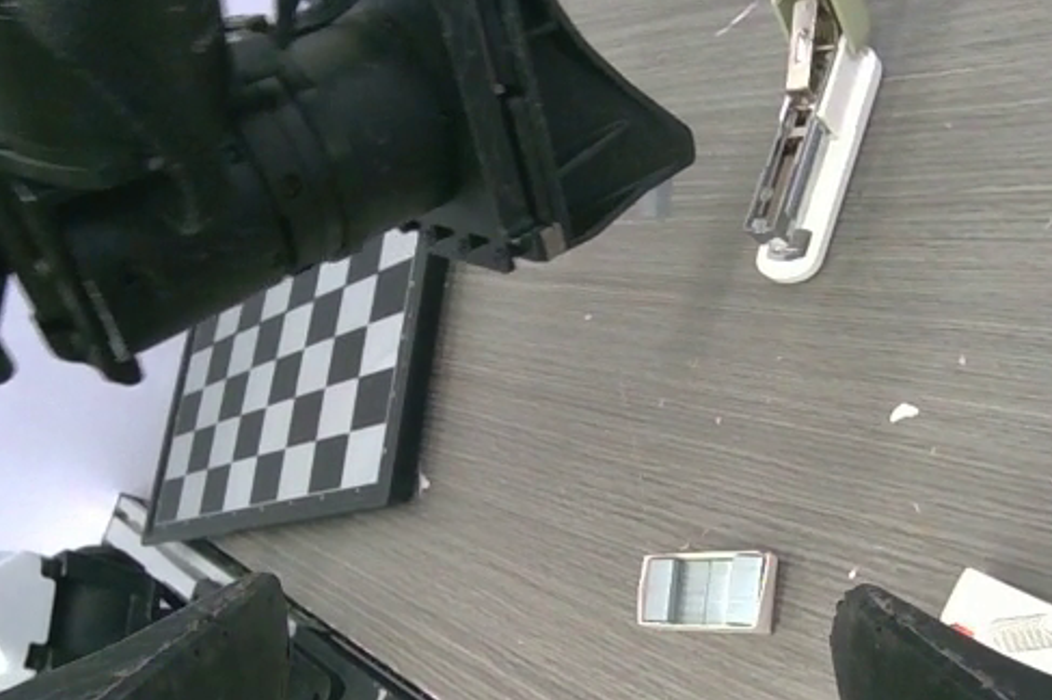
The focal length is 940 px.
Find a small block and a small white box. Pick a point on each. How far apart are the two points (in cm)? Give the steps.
Small block: pixel (705, 590), depth ≈ 37.2 cm
Small white box: pixel (1046, 634), depth ≈ 27.8 cm
Difference across the image ≈ 8.9 cm
Depth difference = 37.2 − 27.8 = 9.4 cm
Total distance = √(difference across the image² + depth difference²) = √(8.9² + 9.4²) = 12.9 cm
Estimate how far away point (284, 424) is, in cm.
61.3
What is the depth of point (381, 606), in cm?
52.6
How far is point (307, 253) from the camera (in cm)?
24.1
